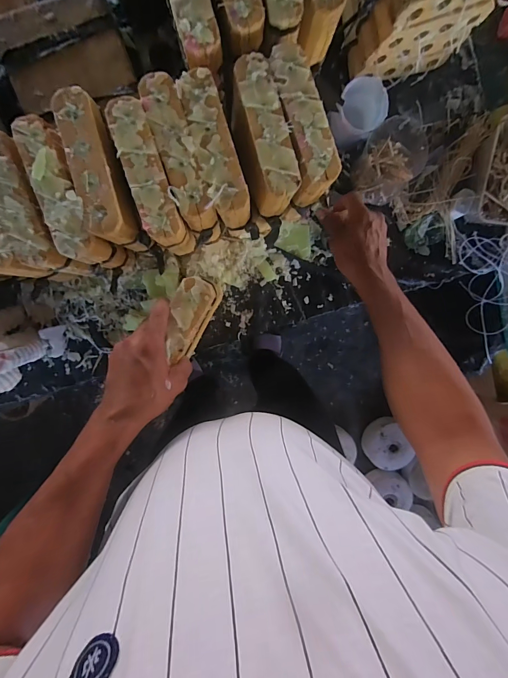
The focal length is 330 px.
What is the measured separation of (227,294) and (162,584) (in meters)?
0.494

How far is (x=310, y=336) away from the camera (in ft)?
4.770

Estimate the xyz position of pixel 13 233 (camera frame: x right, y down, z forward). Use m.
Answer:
(-0.290, -0.126, 0.403)

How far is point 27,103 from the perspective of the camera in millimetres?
527

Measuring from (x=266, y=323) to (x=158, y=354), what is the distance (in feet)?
0.974

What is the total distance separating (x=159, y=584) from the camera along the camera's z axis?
0.654 ft

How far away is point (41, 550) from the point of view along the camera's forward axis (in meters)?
0.322

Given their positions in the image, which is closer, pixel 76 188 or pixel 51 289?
pixel 76 188

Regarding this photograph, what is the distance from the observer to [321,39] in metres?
0.449

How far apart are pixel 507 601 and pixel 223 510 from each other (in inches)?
6.90

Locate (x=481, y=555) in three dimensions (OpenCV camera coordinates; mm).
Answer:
(142, 135, 209)

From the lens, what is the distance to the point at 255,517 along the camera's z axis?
0.240m

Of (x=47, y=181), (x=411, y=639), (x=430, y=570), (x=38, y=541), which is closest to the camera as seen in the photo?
(x=411, y=639)

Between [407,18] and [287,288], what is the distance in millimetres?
417

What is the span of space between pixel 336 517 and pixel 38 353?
22.76 inches

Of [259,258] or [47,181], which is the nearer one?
[47,181]

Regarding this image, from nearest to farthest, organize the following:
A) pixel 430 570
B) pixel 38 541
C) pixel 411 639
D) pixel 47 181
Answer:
pixel 411 639, pixel 430 570, pixel 38 541, pixel 47 181

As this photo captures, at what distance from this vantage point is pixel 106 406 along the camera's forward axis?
0.369 meters

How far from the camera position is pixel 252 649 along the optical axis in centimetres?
16.4

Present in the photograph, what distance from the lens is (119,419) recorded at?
36.1 cm

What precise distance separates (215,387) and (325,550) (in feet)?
4.172

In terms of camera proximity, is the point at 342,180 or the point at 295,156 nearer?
the point at 295,156

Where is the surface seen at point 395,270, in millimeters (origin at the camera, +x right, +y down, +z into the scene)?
(273, -131, 643)
